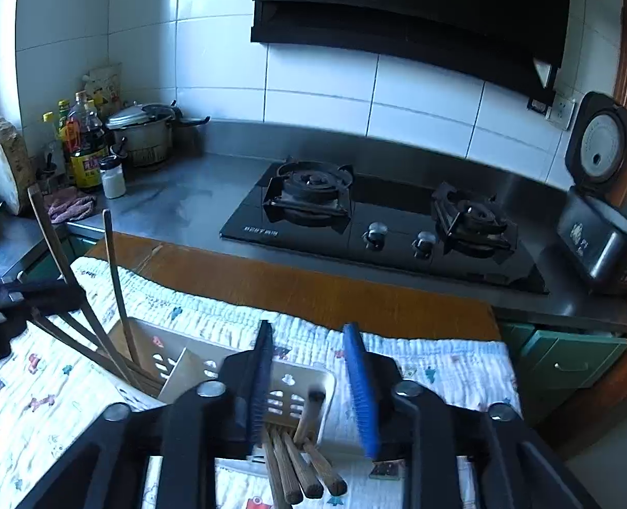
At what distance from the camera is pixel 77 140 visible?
0.663 metres

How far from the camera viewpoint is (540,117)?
2.442ft

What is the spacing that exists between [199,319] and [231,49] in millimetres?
825

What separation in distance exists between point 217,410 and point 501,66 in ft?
3.202

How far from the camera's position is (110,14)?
72.8 centimetres

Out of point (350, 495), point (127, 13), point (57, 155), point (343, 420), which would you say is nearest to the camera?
point (350, 495)

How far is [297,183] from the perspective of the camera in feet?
2.444

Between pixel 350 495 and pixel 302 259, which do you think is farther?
pixel 302 259

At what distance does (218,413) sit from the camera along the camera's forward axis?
7.3 centimetres

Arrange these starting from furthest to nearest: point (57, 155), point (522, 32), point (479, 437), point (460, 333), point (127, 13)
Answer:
point (127, 13) > point (57, 155) > point (522, 32) > point (460, 333) > point (479, 437)

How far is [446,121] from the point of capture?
83.6 cm

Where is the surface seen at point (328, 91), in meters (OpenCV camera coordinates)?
(0.047, -0.485, 0.854)

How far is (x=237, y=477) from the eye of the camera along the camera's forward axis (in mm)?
260

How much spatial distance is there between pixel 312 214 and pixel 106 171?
0.550 meters

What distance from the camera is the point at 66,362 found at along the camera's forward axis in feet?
1.063

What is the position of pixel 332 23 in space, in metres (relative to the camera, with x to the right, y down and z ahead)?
(0.054, -0.617, 0.682)

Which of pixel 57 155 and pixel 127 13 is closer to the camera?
pixel 57 155

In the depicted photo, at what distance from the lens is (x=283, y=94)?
88.0 cm

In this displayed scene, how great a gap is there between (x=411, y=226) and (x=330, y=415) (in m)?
0.515

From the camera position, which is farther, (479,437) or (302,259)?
(302,259)

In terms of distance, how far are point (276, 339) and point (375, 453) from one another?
1.184ft

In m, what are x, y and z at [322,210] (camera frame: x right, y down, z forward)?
(0.020, -0.102, 0.722)

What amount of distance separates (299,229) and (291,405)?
0.456 metres
